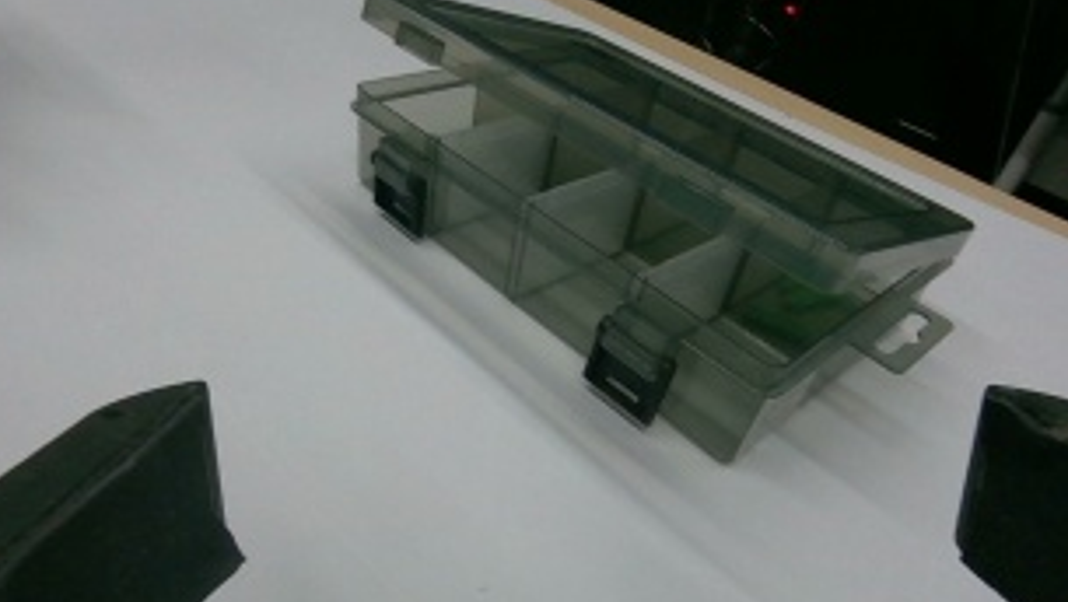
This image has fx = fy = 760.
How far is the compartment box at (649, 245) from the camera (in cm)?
26.3
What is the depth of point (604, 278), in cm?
23.0
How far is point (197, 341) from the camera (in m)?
0.232
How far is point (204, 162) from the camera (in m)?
0.311
